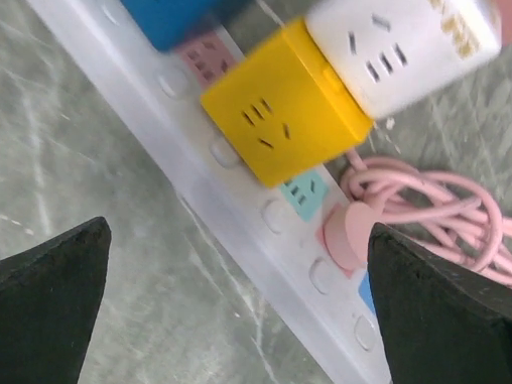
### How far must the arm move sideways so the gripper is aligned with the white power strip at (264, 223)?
Right 1.0 centimeters

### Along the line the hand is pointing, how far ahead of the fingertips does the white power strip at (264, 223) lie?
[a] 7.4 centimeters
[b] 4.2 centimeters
b

